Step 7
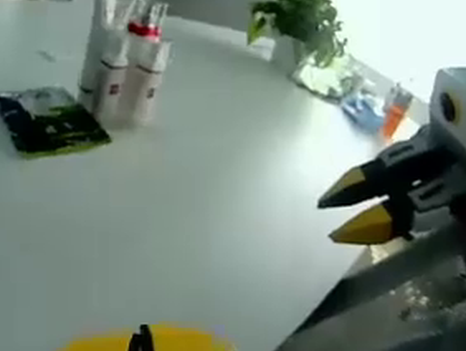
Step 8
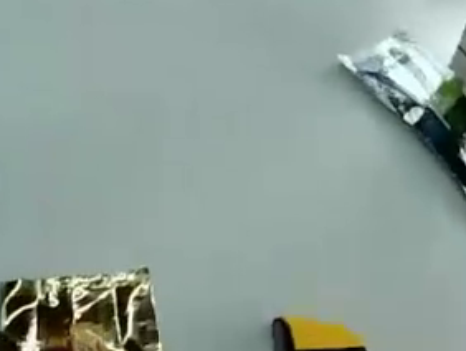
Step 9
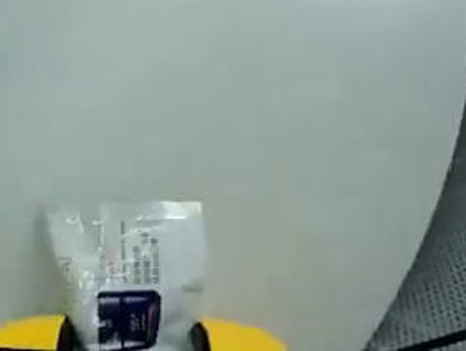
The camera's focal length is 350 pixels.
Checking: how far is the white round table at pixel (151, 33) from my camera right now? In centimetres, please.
14.7
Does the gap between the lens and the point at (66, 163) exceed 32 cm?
no
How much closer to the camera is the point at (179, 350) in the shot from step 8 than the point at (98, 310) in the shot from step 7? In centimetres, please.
10.1
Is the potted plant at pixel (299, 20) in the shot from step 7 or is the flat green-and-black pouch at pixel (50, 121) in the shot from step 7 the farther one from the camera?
potted plant
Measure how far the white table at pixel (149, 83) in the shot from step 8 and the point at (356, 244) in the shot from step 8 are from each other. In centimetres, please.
13.9
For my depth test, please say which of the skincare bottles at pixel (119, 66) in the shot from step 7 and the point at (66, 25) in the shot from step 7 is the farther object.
point at (66, 25) in the shot from step 7
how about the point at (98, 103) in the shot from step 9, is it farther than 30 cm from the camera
no
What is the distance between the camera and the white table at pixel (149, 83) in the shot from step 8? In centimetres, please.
19.1
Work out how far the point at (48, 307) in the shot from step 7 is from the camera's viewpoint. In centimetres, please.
20.0
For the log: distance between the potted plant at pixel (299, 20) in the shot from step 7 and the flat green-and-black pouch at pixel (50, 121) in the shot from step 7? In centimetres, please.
103.1
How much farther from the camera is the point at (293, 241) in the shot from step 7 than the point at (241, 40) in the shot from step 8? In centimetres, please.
15.8
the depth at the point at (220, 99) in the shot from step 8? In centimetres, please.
19.3
